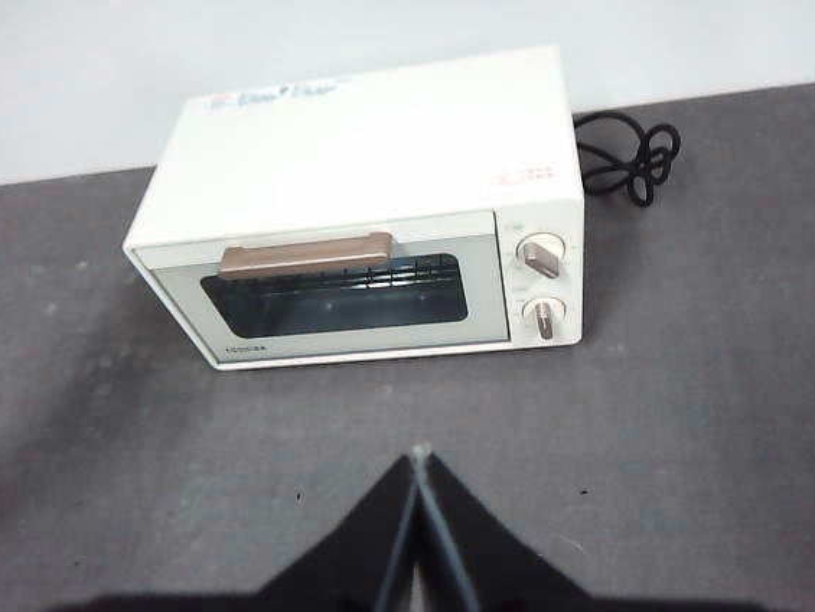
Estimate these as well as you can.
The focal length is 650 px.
Estimate how far from the lens the oven is. Answer in millimetres. -> 520 mm
the oven broader than 640 mm
True or false? -> false
